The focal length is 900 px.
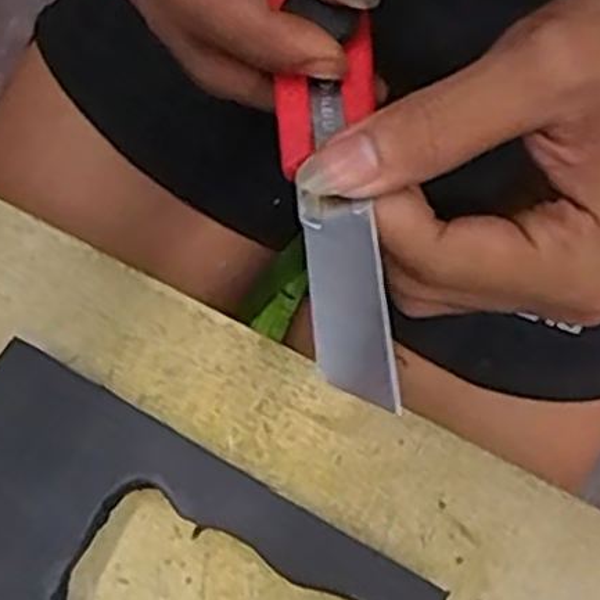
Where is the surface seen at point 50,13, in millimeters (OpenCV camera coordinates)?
(-128, -147, 444)

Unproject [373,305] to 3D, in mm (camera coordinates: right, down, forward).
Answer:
(17, 1, 217)

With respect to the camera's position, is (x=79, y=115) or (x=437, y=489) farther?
(x=79, y=115)

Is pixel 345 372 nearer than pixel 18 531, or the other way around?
pixel 345 372

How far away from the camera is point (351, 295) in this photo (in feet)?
0.715

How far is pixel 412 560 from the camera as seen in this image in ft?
0.912

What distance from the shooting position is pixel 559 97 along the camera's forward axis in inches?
8.44

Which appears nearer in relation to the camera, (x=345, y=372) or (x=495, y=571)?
(x=345, y=372)

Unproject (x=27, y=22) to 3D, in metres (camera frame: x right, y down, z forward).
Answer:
(-0.338, -0.343, 1.073)

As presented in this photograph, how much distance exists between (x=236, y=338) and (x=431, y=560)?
0.289 ft

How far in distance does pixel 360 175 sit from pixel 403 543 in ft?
0.386

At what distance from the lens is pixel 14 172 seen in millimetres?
410

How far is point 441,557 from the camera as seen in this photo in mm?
279

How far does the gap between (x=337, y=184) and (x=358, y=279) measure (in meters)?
0.025

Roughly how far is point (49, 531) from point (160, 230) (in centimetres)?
19.3

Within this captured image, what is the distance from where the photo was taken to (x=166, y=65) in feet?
1.349

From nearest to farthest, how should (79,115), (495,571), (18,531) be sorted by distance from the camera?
(18,531) < (495,571) < (79,115)

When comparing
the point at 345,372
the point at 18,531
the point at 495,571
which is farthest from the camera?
the point at 495,571

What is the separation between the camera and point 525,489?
0.935 feet

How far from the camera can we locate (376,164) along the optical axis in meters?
0.223

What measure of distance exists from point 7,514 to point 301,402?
0.092 meters

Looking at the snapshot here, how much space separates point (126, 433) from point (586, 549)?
0.465 feet

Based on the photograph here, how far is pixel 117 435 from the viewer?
25.8cm
